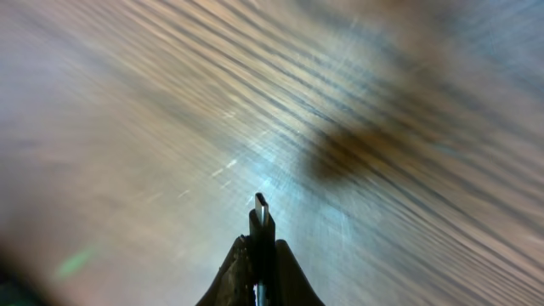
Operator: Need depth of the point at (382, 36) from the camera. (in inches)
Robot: 3.3 in
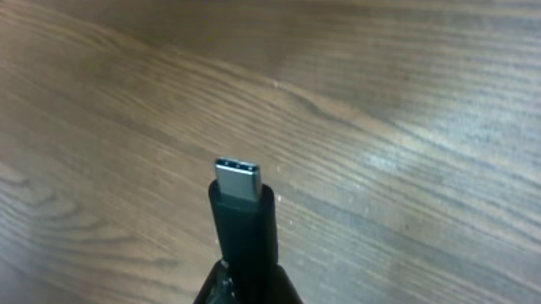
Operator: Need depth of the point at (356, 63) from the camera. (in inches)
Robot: 12.9 in
